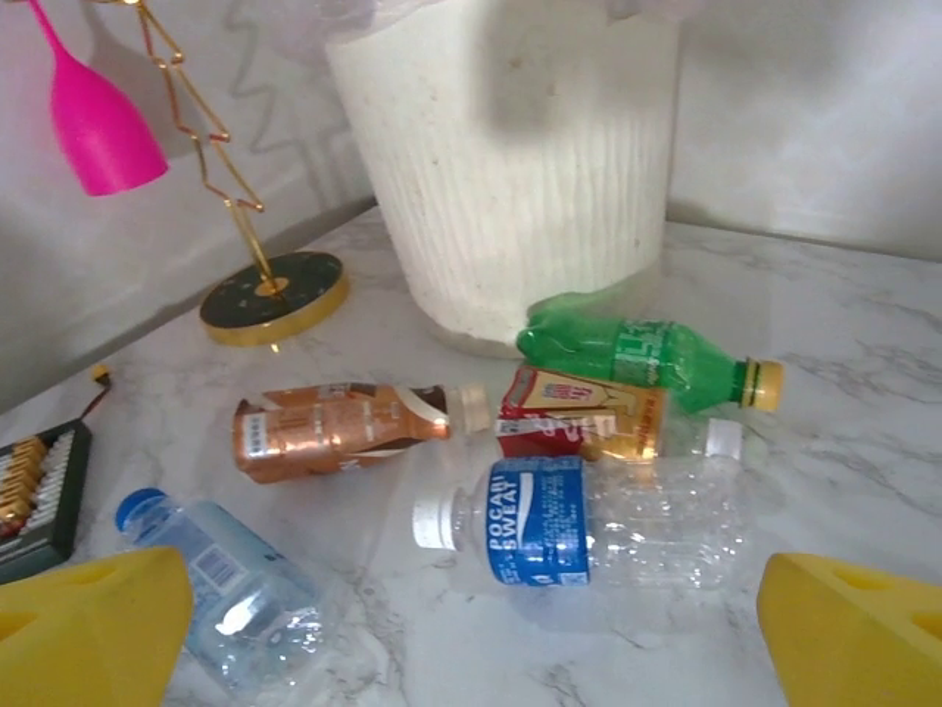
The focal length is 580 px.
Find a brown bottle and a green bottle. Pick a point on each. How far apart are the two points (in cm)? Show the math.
Brown bottle: at (342, 426), depth ≈ 36.2 cm
Green bottle: at (649, 354), depth ≈ 34.6 cm
Difference in the image plane ≈ 19.3 cm
Depth difference = 36.2 - 34.6 = 1.6 cm
Straight-line distance = sqrt(difference in the image plane^2 + depth difference^2) = sqrt(19.3^2 + 1.6^2) = 19.4 cm
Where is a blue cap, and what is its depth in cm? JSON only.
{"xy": [142, 494], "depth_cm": 35.0}
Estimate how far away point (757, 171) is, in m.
0.52
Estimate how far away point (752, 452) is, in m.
0.34
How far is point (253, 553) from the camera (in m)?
0.28
